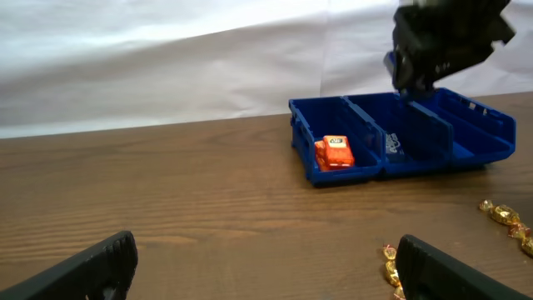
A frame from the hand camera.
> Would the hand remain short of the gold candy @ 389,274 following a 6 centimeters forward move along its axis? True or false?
true
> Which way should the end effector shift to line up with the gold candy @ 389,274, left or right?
right
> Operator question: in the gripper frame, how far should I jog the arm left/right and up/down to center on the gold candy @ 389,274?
right by 12.0 centimeters / down by 15.5 centimeters
